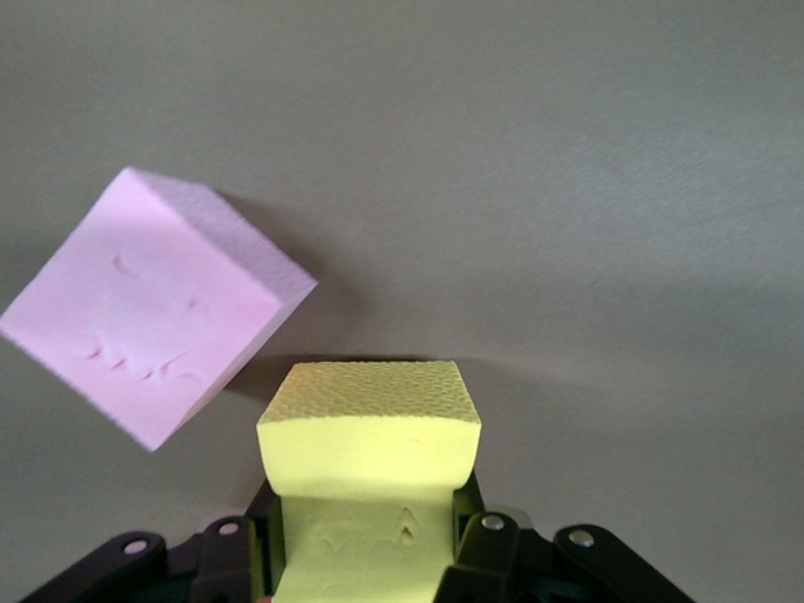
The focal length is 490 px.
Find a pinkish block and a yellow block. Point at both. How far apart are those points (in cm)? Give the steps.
Pinkish block: at (152, 302), depth ≈ 14.3 cm
Yellow block: at (372, 429), depth ≈ 12.9 cm
Offset in the image plane ≈ 7.4 cm
Depth offset = 14.3 - 12.9 = 1.4 cm
Straight-line distance = √(offset in the image plane² + depth offset²) = √(7.4² + 1.4²) = 7.5 cm
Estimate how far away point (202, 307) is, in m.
0.144
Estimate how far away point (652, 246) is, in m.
0.202
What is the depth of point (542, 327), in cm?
20.7
